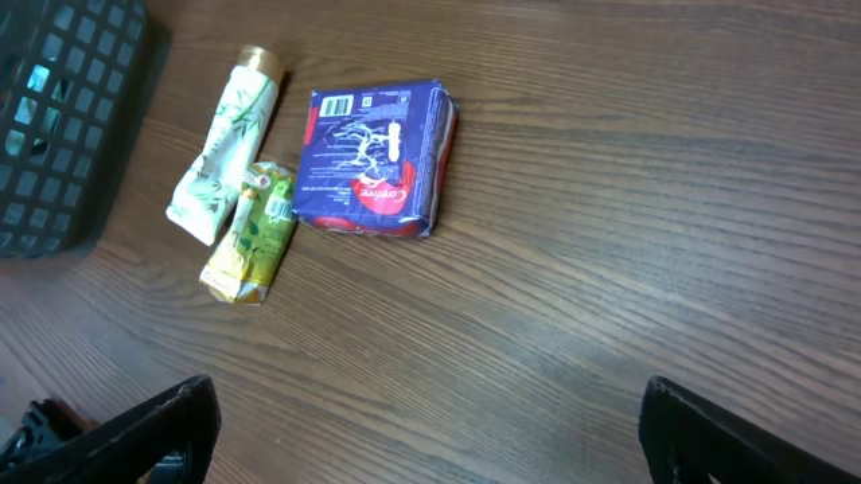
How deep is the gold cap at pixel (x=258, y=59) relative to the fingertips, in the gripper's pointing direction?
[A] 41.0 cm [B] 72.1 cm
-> A
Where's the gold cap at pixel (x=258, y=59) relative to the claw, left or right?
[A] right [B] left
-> B
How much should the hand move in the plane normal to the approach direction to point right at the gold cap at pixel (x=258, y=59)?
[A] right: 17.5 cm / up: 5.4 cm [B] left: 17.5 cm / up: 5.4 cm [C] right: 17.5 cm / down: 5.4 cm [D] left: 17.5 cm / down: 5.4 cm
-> B
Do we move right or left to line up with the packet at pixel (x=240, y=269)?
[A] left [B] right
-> A
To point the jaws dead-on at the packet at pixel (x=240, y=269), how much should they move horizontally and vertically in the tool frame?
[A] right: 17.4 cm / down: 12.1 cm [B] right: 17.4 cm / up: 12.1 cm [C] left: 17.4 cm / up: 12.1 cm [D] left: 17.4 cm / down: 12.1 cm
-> D
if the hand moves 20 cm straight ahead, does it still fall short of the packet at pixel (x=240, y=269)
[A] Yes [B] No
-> A
